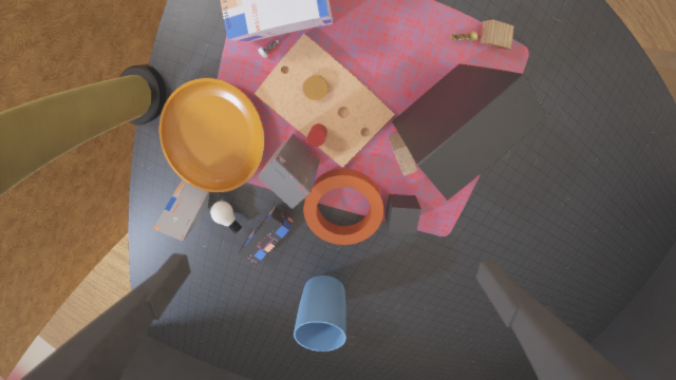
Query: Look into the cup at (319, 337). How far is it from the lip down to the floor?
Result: 101 millimetres
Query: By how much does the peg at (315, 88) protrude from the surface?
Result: 9 millimetres
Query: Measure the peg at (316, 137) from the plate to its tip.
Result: 29 millimetres
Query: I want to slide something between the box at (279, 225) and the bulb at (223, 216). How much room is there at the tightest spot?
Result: 20 millimetres
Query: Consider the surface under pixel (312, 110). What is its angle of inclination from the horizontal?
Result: 0 degrees
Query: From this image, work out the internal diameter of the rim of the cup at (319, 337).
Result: 75 millimetres
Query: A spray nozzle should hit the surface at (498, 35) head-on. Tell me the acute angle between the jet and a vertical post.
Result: 0 degrees
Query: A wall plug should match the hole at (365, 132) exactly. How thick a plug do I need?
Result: 12 millimetres
